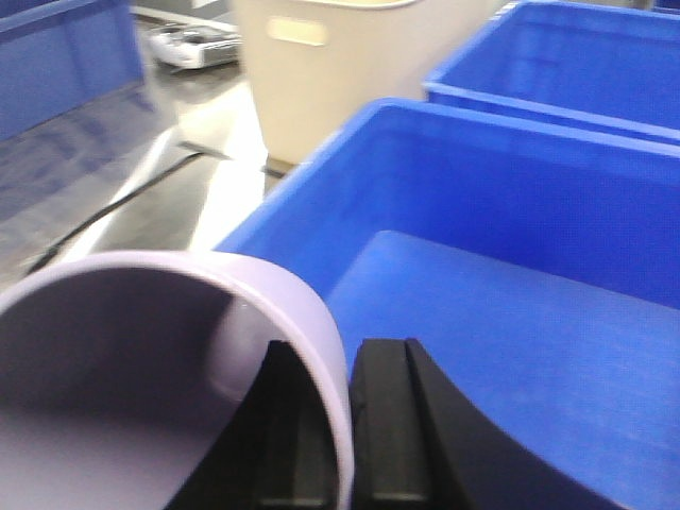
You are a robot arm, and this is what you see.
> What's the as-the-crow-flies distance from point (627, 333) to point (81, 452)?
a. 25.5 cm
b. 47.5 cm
b
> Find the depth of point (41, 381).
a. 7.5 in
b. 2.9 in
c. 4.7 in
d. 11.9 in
c
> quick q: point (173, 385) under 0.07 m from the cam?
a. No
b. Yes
a
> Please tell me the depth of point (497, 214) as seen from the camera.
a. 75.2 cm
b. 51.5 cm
b
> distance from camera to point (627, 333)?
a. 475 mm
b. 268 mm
a
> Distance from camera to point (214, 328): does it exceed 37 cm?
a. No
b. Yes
a
